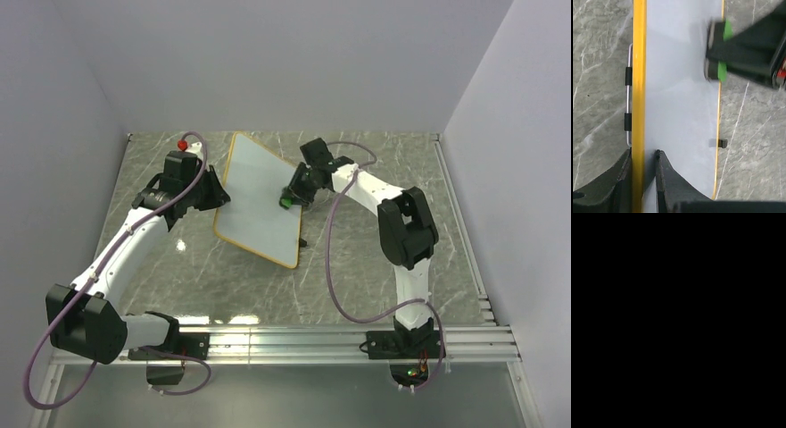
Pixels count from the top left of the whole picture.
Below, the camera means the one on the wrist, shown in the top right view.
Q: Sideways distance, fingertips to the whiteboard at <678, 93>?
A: 2.5 centimetres to the right
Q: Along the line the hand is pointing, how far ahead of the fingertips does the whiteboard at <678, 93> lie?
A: ~6.2 centimetres
